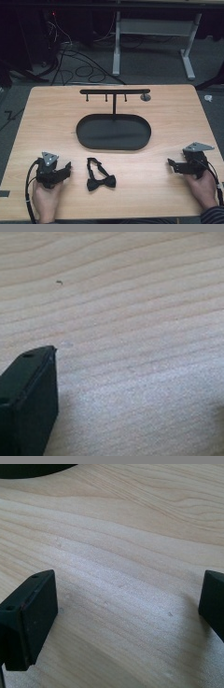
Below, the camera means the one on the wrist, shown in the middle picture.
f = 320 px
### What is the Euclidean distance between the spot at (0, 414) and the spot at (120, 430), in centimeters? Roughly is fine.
Roughly 5 cm.

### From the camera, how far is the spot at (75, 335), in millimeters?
Roughly 121 mm.

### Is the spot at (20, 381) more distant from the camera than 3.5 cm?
Yes.

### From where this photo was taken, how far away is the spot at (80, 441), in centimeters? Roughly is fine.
Roughly 10 cm.

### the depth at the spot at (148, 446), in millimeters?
Roughly 100 mm.

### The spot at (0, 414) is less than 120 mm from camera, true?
Yes.

